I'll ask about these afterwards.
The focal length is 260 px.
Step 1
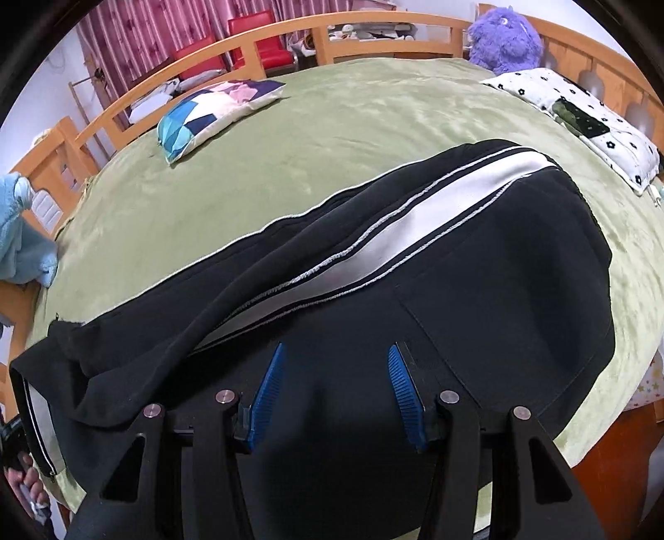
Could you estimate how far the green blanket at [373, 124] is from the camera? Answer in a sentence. The camera sees the green blanket at [373, 124] at a depth of 0.400 m.
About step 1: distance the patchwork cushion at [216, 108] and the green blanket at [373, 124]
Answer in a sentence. The patchwork cushion at [216, 108] and the green blanket at [373, 124] sit about 0.381 m from each other.
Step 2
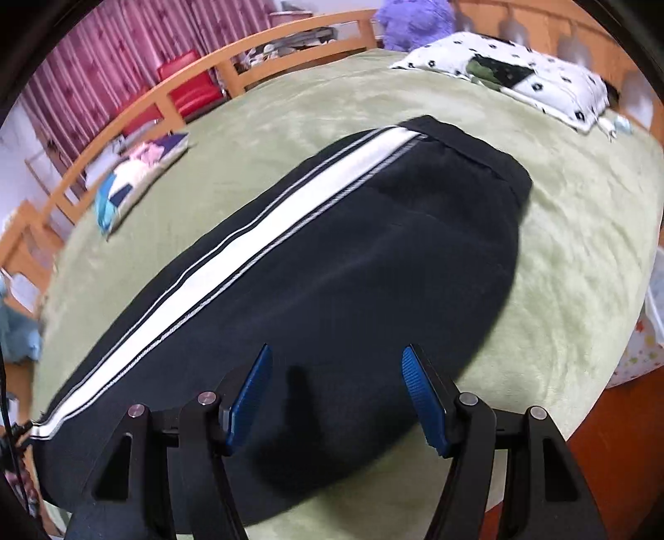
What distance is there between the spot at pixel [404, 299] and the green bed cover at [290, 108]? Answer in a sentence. In the real scene, the spot at pixel [404, 299] and the green bed cover at [290, 108] are separated by 0.588 m, point to point.
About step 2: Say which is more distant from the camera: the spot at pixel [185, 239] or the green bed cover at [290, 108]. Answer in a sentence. Measured from the camera, the farther of the spot at pixel [185, 239] and the green bed cover at [290, 108] is the green bed cover at [290, 108].
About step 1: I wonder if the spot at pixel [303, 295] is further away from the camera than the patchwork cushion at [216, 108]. No
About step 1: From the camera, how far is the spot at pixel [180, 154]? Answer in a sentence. From the lens, the spot at pixel [180, 154] is about 0.443 m away.
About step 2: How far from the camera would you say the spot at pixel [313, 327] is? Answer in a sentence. Along the camera's viewing axis, the spot at pixel [313, 327] is 0.164 m out.
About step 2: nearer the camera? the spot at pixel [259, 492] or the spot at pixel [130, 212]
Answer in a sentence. Between the spot at pixel [259, 492] and the spot at pixel [130, 212], the one closer to the camera is the spot at pixel [259, 492].
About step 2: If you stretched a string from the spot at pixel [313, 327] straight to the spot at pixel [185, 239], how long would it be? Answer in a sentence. Measured in 3D, the distance from the spot at pixel [313, 327] to the spot at pixel [185, 239] is 0.272 m.
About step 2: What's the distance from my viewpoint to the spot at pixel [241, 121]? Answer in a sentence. Along the camera's viewing axis, the spot at pixel [241, 121] is 0.564 m out.
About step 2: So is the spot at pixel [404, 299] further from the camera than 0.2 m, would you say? No
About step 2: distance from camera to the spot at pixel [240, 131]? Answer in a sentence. The spot at pixel [240, 131] sits 0.517 m from the camera.
